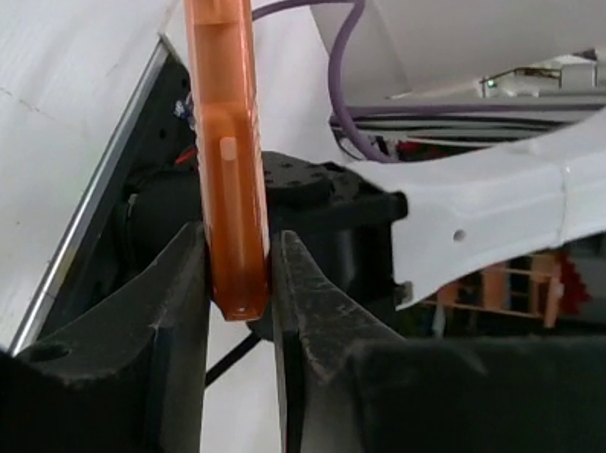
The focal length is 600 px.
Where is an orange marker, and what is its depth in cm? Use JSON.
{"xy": [222, 104], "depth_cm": 11.4}
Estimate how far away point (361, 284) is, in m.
0.28
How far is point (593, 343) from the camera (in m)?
0.04
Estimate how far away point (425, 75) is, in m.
0.64
